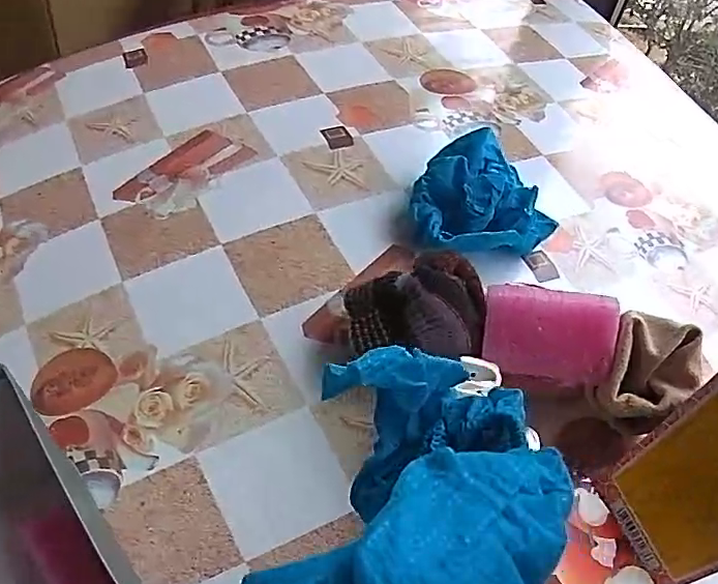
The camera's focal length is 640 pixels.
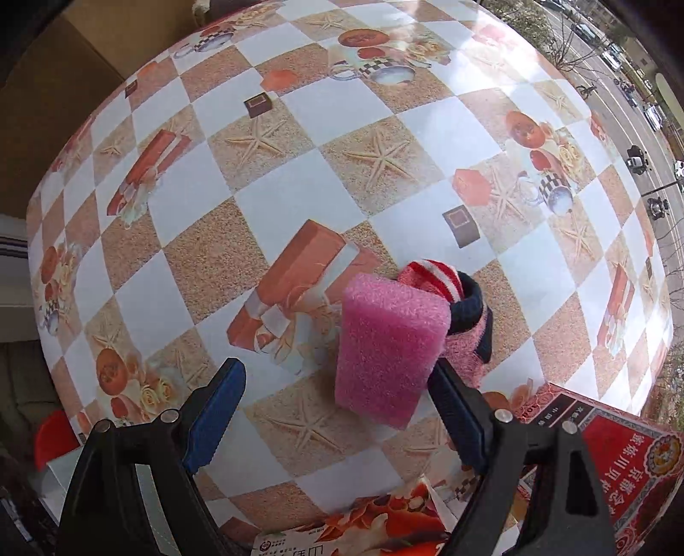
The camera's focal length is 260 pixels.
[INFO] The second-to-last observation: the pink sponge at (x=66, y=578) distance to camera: 9 in
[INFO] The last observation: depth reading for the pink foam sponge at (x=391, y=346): 4 in
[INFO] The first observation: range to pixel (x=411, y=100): 20 in
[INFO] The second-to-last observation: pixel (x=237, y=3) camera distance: 26 in
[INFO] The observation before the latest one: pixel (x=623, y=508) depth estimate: 12 in
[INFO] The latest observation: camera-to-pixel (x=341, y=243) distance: 6 in
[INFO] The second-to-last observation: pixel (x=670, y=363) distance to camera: 12 in
